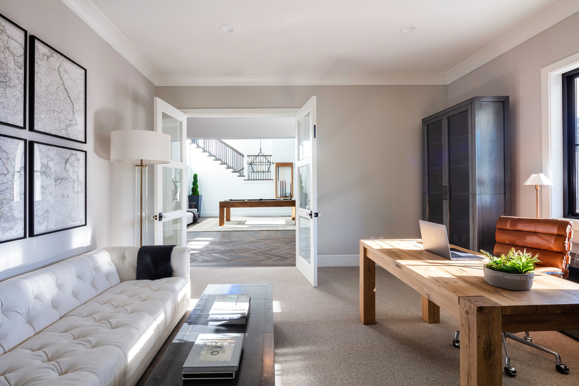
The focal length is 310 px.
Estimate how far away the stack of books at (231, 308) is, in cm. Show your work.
Edge pixels: (209, 310), (249, 310)
Real size ≈ 25.2 cm
Size in pixels = 249 − 209 = 40 px
Depth = focal length × real size ÷ size in pixels = 310 × 25.2 ÷ 40 = 195.3 cm
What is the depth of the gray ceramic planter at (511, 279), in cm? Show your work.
Edge pixels: (483, 276), (533, 282)
Real size ≈ 22.3 cm
Size in pixels = √((533 − 483)² + (282 − 276)²) = 50 px
Depth = focal length × real size ÷ size in pixels = 310 × 22.3 ÷ 50 = 138.3 cm
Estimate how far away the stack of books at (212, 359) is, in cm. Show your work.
Edge pixels: (186, 357), (240, 357)
Real size ≈ 23.7 cm
Size in pixels = 240 − 186 = 54 px
Depth = focal length × real size ÷ size in pixels = 310 × 23.7 ÷ 54 = 136.1 cm
